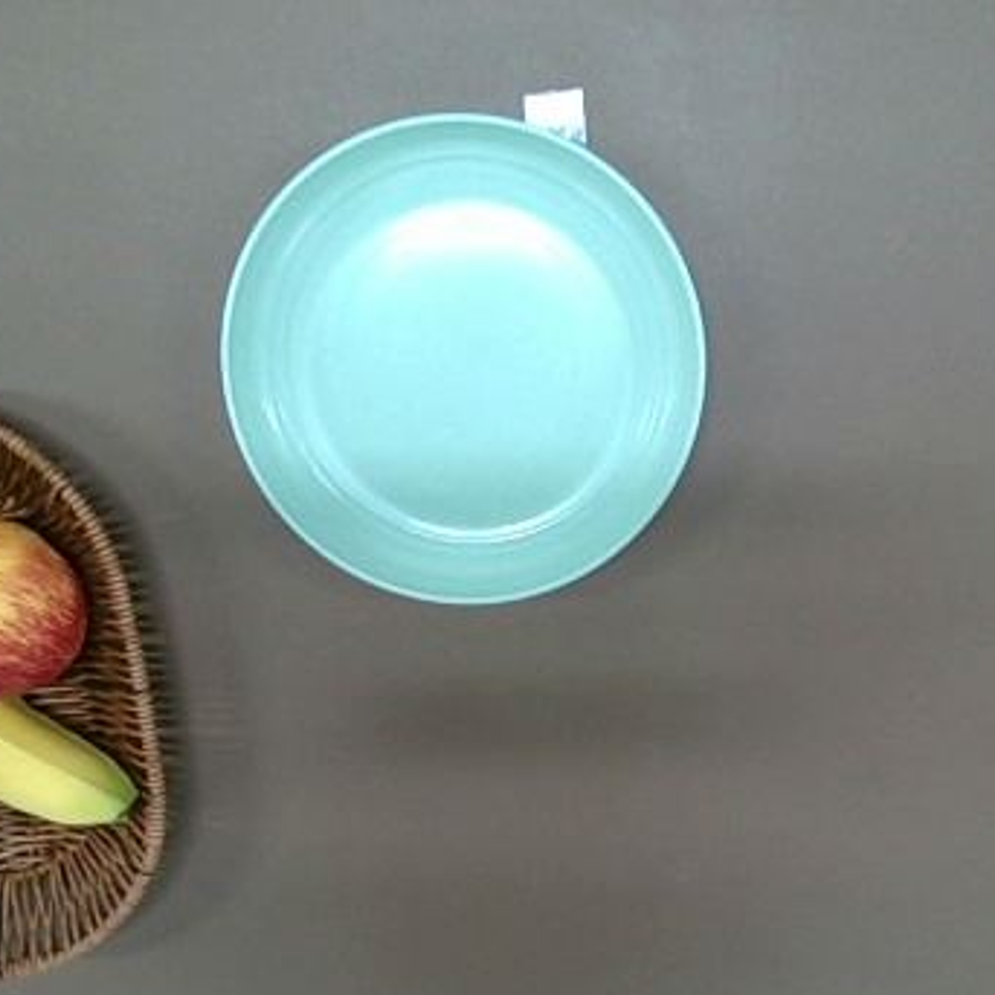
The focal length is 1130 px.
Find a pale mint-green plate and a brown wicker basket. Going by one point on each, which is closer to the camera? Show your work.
Pale mint-green plate: at (465, 355), depth ≈ 47.9 cm
Brown wicker basket: at (42, 892), depth ≈ 54.7 cm
Depths: 47.9 < 54.7
Answer: pale mint-green plate
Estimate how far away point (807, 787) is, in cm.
54.0
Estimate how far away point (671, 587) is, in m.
0.512
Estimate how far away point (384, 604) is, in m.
0.515
